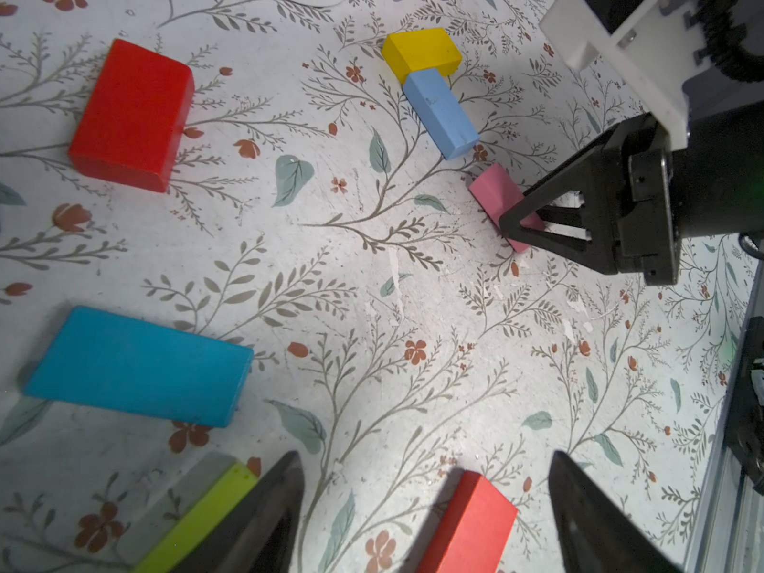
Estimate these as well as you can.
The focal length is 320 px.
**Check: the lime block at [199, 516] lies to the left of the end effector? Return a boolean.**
true

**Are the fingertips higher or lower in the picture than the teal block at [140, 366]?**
lower

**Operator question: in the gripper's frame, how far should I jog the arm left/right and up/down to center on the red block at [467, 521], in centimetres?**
2.0 cm to the right, then 7.5 cm down

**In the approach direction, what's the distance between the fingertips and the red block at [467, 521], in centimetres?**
2.7 cm

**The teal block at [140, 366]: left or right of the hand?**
left

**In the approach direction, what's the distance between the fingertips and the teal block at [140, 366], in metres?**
0.029 m

